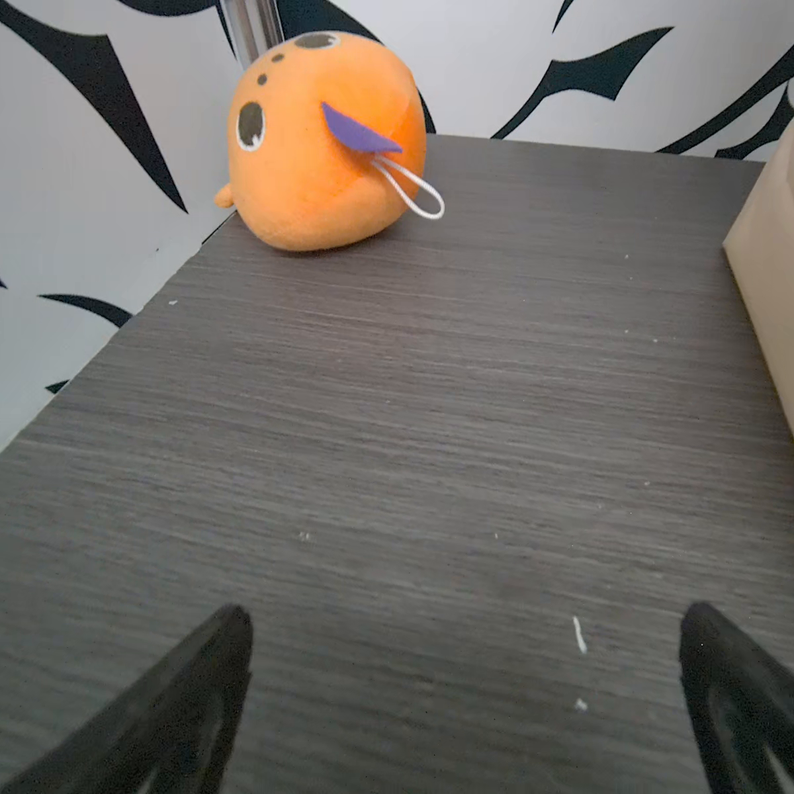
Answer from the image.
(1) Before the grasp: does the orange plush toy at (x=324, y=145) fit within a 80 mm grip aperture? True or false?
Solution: False
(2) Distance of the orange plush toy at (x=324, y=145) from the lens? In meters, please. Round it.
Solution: 0.21
